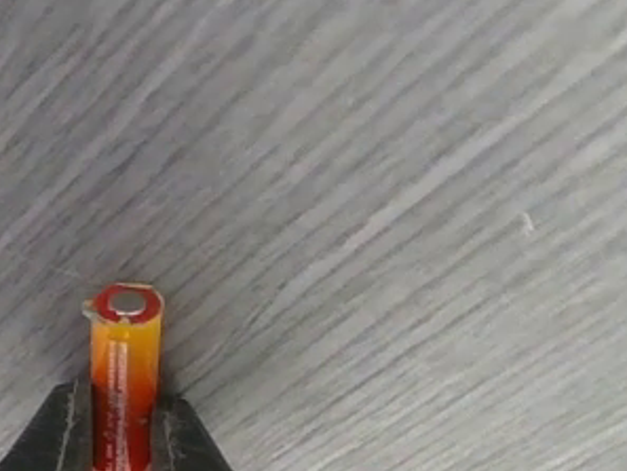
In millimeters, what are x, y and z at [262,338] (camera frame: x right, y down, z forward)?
(-8, 16, 139)

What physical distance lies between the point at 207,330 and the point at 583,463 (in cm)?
6.4

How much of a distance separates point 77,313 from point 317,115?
0.048m

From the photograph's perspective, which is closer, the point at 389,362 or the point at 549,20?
the point at 549,20

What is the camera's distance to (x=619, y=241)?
132 millimetres

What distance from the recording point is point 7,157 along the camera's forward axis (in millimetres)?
122

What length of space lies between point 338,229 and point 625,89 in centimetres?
3.9

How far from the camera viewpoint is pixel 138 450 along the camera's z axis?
0.459ft

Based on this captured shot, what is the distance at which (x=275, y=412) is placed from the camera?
0.147m

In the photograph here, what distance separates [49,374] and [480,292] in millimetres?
67

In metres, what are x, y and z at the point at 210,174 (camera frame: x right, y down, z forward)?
(-0.014, -0.008, 0.125)

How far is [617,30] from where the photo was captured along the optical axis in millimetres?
117

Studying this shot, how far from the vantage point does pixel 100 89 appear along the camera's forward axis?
0.118 meters

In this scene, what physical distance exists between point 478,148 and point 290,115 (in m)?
0.025

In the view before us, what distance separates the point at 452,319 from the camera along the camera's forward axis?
13.8 centimetres

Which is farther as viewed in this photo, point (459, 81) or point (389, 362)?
point (389, 362)

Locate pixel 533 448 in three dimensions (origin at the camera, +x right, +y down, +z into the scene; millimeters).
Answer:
(34, 34, 151)

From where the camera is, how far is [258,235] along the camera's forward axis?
0.426 ft

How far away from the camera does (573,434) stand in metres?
0.150

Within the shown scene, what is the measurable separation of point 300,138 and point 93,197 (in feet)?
0.098
